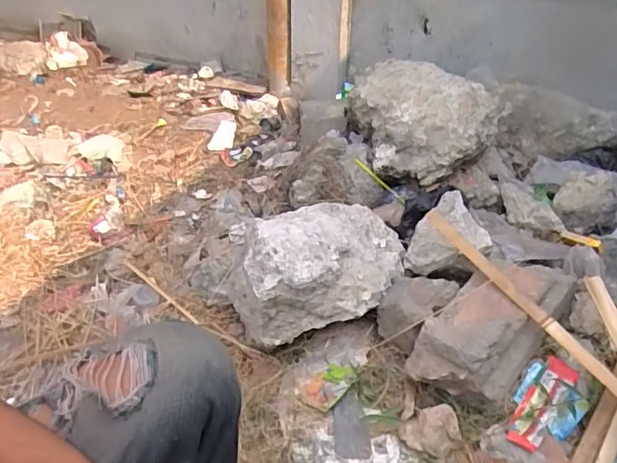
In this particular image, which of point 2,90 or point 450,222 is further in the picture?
point 2,90

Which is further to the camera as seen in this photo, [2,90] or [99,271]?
[2,90]

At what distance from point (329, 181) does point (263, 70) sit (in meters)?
0.736

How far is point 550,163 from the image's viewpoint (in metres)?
1.341

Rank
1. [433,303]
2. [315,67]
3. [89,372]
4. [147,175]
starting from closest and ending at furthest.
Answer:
1. [89,372]
2. [433,303]
3. [147,175]
4. [315,67]

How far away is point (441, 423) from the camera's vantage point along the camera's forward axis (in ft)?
2.716

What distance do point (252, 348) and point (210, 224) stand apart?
37.8cm

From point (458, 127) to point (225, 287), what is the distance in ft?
2.011

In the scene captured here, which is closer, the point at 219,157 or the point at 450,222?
the point at 450,222

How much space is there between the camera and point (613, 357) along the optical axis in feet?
3.043

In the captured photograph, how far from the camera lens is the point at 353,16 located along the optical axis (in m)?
1.494

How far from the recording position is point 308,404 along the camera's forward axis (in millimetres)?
893

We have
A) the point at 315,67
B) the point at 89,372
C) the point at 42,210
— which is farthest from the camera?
the point at 315,67

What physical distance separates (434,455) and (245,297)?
0.416m

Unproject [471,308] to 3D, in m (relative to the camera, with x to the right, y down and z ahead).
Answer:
(0.284, 0.133, 0.878)

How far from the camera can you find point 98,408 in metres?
0.369

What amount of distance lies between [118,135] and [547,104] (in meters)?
1.224

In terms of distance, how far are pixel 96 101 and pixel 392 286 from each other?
3.998 ft

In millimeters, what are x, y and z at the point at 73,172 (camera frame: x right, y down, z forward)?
(-640, -161, 1365)

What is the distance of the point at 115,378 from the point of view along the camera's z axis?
1.234ft

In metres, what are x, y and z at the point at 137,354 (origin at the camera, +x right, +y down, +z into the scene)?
(-0.131, 0.094, 0.385)

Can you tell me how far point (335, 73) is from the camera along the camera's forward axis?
1609 mm

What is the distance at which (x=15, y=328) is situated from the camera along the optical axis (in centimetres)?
100.8
